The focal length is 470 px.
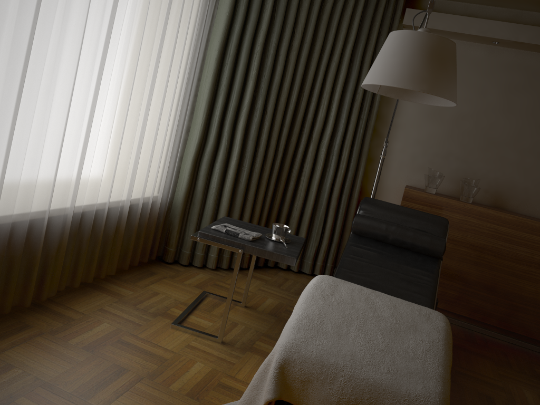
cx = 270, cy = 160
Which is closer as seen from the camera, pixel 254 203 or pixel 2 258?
pixel 2 258

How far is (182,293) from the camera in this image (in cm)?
285

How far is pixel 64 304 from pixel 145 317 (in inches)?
16.2

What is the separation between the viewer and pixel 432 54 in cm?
203

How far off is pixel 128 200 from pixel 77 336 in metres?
0.86

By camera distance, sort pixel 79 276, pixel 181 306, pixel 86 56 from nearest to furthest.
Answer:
pixel 86 56
pixel 79 276
pixel 181 306

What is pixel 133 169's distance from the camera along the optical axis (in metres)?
2.73

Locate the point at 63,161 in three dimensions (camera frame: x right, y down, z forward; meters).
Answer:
(-0.99, 0.00, 2.23)

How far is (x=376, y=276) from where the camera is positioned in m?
2.72

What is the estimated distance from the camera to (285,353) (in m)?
1.69

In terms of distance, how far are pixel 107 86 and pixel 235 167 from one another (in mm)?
1207

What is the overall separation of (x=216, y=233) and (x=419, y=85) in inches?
48.1

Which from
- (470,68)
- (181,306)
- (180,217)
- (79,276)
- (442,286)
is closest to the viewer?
(79,276)

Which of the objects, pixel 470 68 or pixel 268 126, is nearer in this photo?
pixel 268 126

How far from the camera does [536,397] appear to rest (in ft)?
8.44

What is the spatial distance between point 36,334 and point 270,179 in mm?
1943

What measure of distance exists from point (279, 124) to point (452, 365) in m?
1.93

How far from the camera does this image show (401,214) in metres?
3.02

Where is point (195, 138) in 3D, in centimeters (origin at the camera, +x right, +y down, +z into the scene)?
(-51, -15, 322)

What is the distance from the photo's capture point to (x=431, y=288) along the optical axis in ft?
8.69

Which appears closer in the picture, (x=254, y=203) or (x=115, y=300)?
(x=115, y=300)

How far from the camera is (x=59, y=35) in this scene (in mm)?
1990

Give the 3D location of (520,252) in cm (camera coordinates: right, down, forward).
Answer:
(178, 65, 332)
